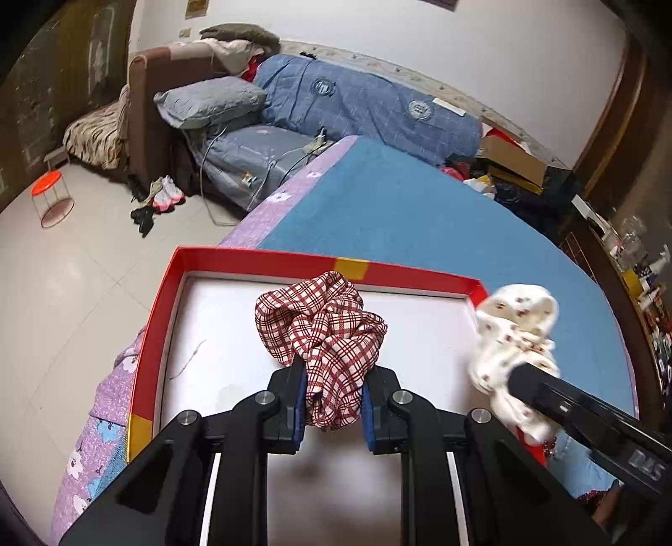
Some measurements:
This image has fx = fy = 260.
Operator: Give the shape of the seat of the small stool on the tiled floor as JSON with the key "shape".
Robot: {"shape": "round"}
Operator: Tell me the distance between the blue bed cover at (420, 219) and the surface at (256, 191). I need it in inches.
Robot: 39.8 inches.
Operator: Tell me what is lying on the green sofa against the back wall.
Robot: The sofa against the back wall is covered in blue, not green, and a grey-blue pillow lies on it.
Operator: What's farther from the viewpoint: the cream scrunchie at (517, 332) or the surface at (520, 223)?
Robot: The surface at (520, 223).
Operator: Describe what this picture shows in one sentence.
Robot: Black gripper jaws hold a bunched-up checked scrunchie over a white board with a raised red rim on a bed, with a pale scrunchie beside it and a cluttered room with a sofa behind.
